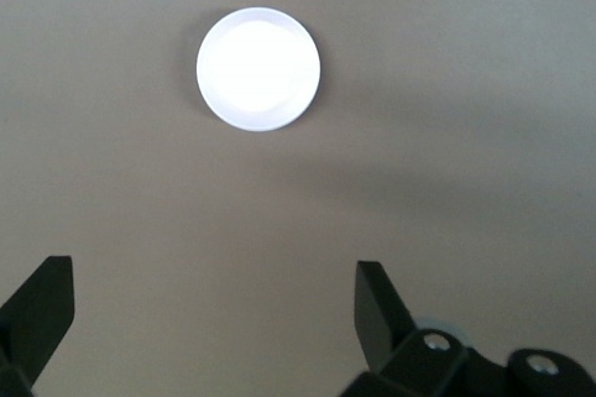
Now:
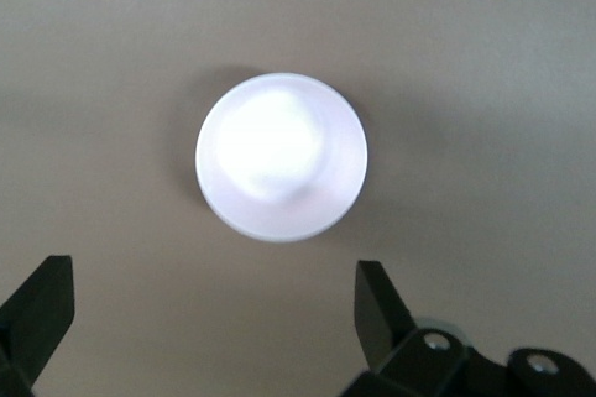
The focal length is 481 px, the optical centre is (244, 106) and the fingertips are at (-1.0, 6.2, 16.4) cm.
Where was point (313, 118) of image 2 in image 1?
[282, 40]
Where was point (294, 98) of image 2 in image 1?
[267, 26]
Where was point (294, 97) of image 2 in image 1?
[267, 25]
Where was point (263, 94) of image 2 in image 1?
[244, 24]
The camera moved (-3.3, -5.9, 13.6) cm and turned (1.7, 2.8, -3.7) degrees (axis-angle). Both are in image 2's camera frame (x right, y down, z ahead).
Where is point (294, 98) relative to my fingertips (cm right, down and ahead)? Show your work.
Same point in image 1: (267, 26)
Lens distortion: small
Corrected for the turn = (267, 26) rotated by (-1.7, -2.8, 3.7) degrees = (248, 42)
Shift in y = 42 - 98 = -56 px
Pixels from centre = 42 - 106 = -64 px
Depth = (focal length * move down - pixels from centre * move ahead) / shift = (481 * (-5.9) - (-64) * 13.6) / (-56) = (-2837.9 - (-870.4)) / (-56) = -1967.5 / (-56) = 35.1 cm
Right of the camera = (x - centre x) * depth / focal length = (294 - 244) * 35.1 / 481 = 3.6 cm
Down from the camera = (y - centre y) * depth / focal length = (98 - 106) * 35.1 / 481 = -0.6 cm
Offset = (right, down, depth) - fingertips = (3.6, -0.6, 35.1) - (-1.0, 6.2, 16.4) = (4.6, -6.8, 18.7) cm
Is that point where the fingertips would close? no
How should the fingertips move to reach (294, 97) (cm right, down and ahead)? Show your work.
Same point in image 1: (267, 25)
Lens distortion: small
Corrected for the turn = (267, 25) rotated by (-1.7, -2.8, 3.7) degrees = (248, 41)
Shift in y = 41 - 97 = -56 px
Pixels from centre = 41 - 106 = -65 px
Depth = (focal length * move down - pixels from centre * move ahead) / shift = (481 * (-5.9) - (-65) * 13.6) / (-56) = (-2837.9 - (-884)) / (-56) = -1953.9 / (-56) = 34.9 cm
Right of the camera = (x - centre x) * depth / focal length = (294 - 244) * 34.9 / 481 = 3.6 cm
Down from the camera = (y - centre y) * depth / focal length = (97 - 106) * 34.9 / 481 = -0.7 cm
Offset = (right, down, depth) - fingertips = (3.6, -0.7, 34.9) - (-1.0, 6.2, 16.4) = (4.6, -6.9, 18.5) cm
Is that point where the fingertips would close? no
